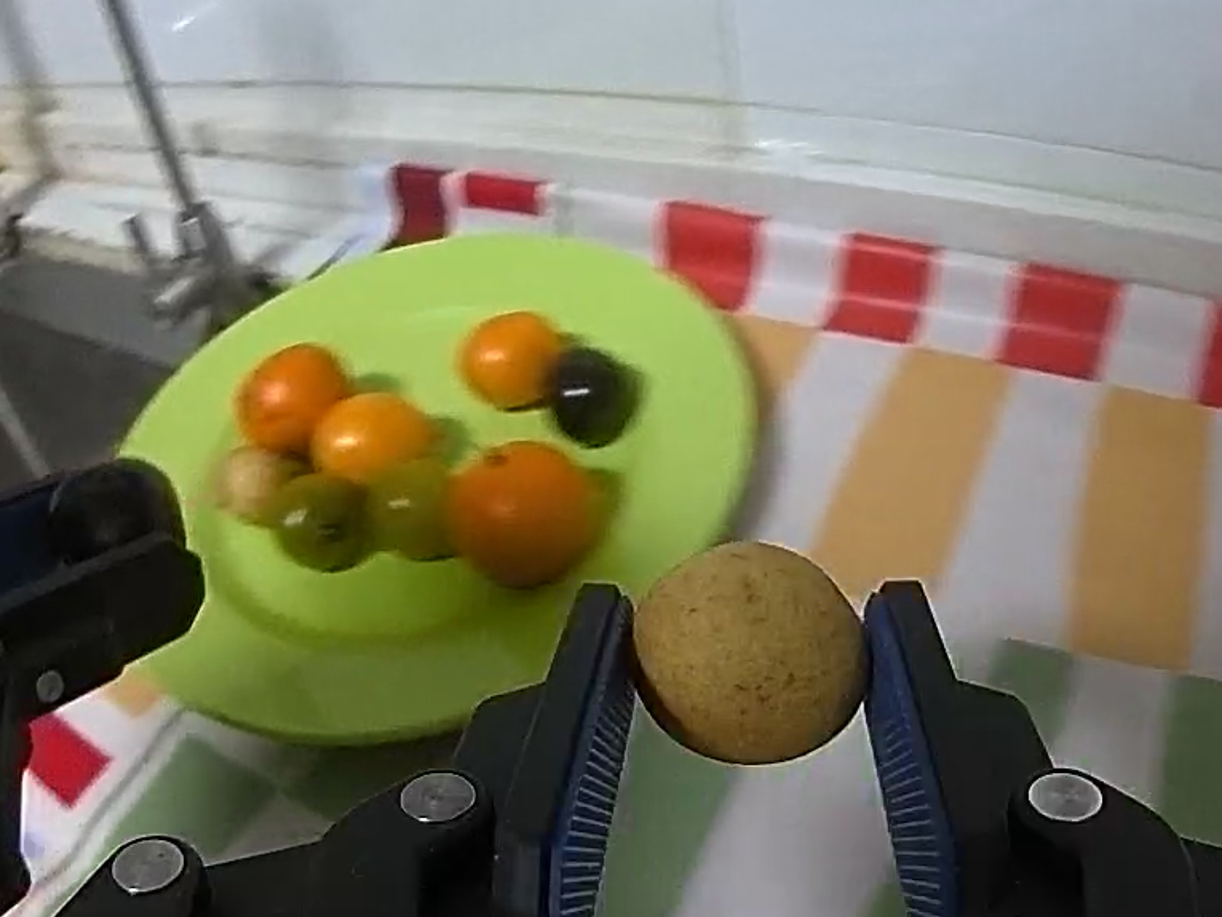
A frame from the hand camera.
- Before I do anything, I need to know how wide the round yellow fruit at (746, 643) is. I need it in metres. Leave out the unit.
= 0.025
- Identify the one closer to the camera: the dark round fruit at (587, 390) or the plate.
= plate
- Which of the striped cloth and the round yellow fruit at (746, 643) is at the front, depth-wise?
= round yellow fruit
